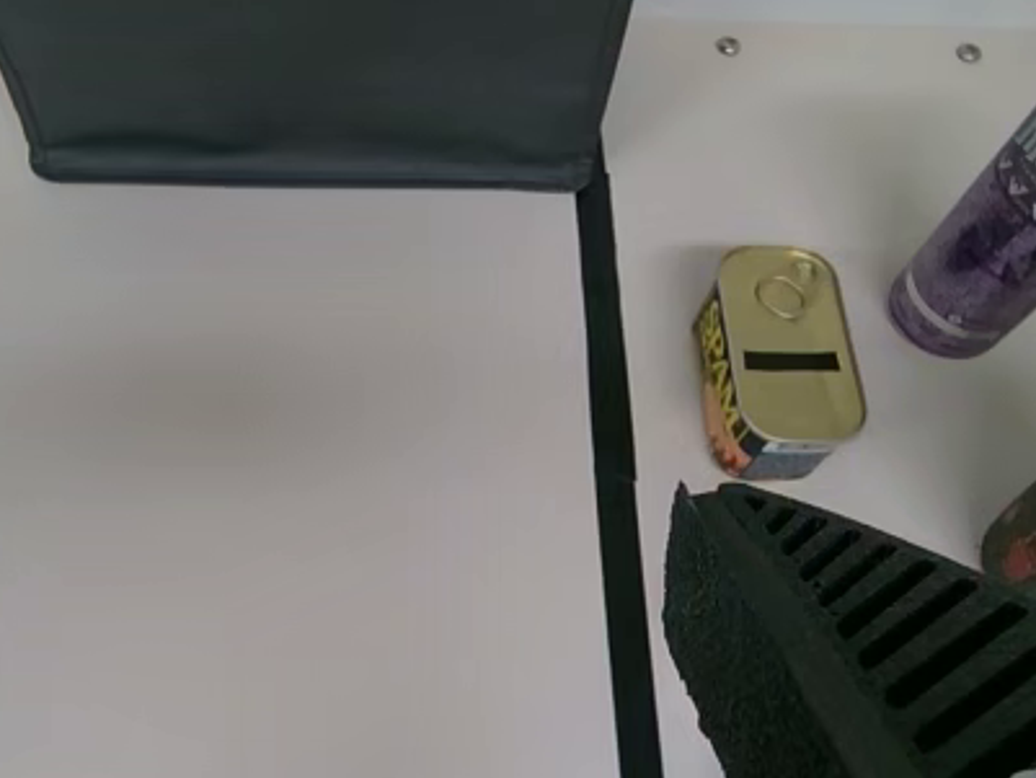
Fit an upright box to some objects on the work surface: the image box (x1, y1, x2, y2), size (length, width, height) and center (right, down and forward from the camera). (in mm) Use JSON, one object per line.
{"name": "yellow rectangular tin can", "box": [695, 246, 865, 481], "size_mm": [105, 64, 46], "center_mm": [113, -7, 490]}

